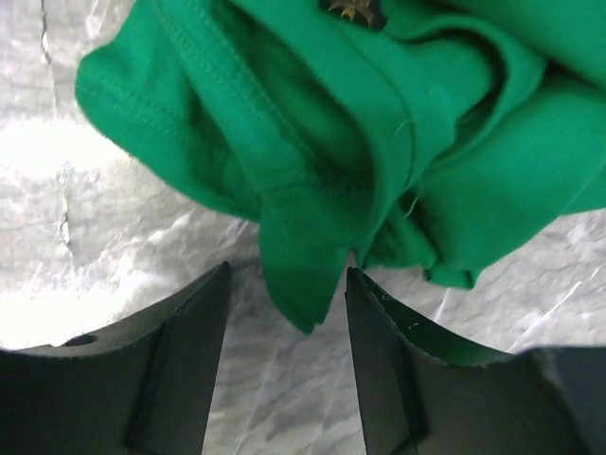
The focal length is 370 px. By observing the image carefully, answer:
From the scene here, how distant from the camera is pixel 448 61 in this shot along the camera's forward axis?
11.3 cm

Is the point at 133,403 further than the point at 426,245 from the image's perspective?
No

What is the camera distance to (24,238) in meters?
0.131

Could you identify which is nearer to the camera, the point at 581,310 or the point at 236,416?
the point at 236,416

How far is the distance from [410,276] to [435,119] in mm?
89

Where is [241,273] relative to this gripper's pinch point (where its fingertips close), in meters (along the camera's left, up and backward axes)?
(0.019, 0.000, -0.005)

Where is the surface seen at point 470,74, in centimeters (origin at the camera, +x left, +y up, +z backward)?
(-5.2, 4.8, -11.4)

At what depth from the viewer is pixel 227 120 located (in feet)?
0.360

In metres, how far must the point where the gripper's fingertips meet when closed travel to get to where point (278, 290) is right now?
0.007

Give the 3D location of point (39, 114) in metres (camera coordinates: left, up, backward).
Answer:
(0.091, 0.040, -0.127)

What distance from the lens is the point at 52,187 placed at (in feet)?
0.431

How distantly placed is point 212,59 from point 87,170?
6.6 centimetres

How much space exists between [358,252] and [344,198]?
4.0 cm

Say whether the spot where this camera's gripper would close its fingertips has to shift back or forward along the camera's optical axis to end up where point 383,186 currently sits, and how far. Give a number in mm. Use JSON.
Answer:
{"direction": "back", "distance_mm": 38}

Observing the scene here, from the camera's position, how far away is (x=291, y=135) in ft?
0.367

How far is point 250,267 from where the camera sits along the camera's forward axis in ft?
0.510

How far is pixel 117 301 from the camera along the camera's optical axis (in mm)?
143

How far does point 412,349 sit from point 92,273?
0.400ft

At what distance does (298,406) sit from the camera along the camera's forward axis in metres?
0.171

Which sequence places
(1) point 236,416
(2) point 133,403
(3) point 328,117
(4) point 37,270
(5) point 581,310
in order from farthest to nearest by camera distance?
(5) point 581,310
(1) point 236,416
(4) point 37,270
(3) point 328,117
(2) point 133,403

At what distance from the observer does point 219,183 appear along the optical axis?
0.136 meters

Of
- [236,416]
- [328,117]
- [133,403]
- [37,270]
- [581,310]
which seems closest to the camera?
[133,403]

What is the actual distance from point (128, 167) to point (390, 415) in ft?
0.395

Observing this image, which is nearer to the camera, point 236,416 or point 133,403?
point 133,403

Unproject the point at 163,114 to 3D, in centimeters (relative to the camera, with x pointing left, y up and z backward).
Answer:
(4.6, 3.8, -12.1)

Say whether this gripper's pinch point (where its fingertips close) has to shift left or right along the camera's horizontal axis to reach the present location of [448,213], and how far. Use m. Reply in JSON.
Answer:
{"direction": "right", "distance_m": 0.061}

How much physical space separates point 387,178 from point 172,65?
7.7 centimetres
